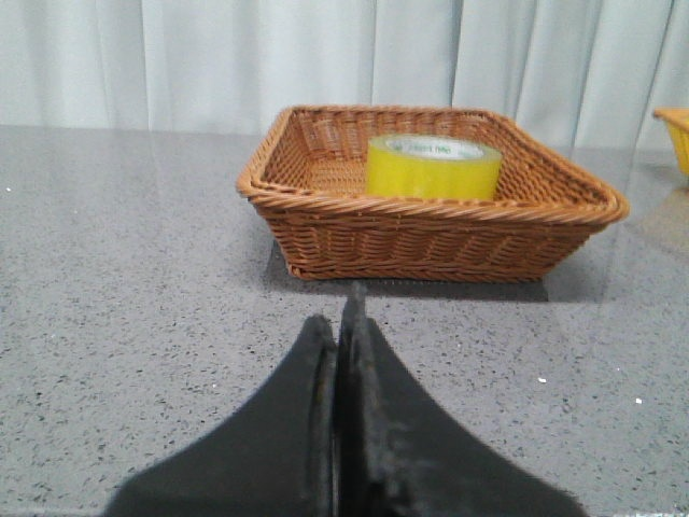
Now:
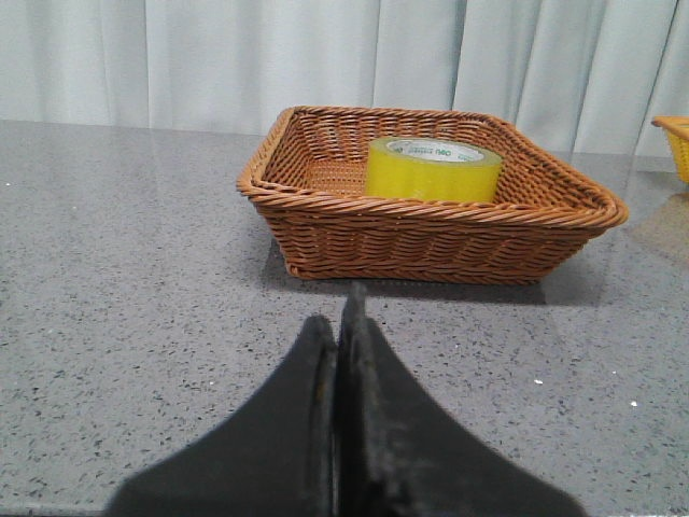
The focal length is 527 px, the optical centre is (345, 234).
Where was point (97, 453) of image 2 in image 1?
[100, 458]
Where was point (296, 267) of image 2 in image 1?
[297, 268]
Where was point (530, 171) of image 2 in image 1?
[530, 167]
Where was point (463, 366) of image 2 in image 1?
[466, 365]
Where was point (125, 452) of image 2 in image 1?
[128, 457]
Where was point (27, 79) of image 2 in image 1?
[26, 82]
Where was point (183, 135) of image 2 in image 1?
[183, 136]
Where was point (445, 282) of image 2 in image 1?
[447, 281]
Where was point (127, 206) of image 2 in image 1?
[128, 209]
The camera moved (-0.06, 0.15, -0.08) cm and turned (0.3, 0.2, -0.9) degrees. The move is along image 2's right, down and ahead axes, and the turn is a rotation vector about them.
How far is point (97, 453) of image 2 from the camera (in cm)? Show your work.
Match in image 1: (100, 458)
Lens distortion: small
Corrected for the turn = (100, 458) rotated by (-0.3, -0.2, 0.9) degrees = (94, 458)
Shift in y = 458 - 453 = 5 px, too small to triangulate
Depth by eye ≈ 20.8 cm
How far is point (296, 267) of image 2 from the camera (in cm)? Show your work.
Match in image 1: (297, 268)
Lens distortion: small
Corrected for the turn = (297, 268) rotated by (-0.3, -0.2, 0.9) degrees = (295, 270)
Shift in y = 270 - 267 = 3 px, too small to triangulate
Depth by eye ≈ 34.7 cm
